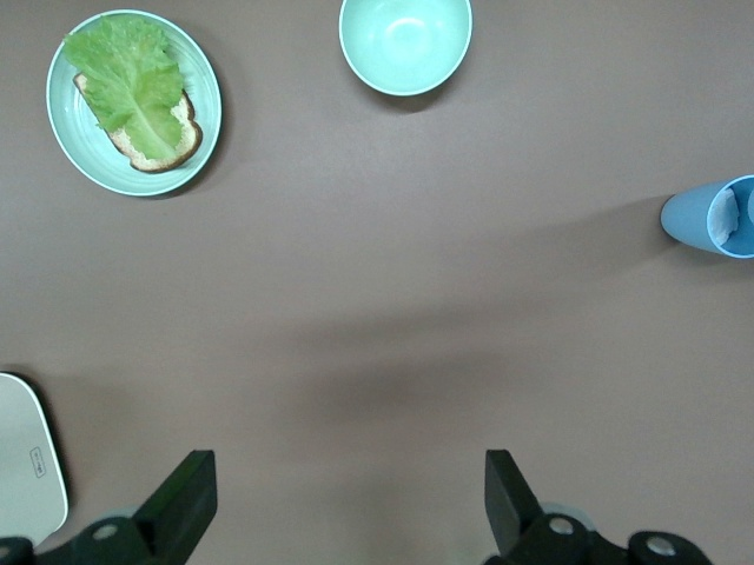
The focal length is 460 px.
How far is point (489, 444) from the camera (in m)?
0.585
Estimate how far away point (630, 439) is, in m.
0.577
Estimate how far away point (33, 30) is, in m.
0.525
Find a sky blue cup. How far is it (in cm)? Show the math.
Position in the image: (687, 217)
Edges: (707, 184), (707, 250)
Apparent span = 250 - 184 = 66 px
Physical span ≈ 6.5 cm
Depth = focal length * physical span / apparent span = 460 * 6.5 / 66 = 45.3 cm
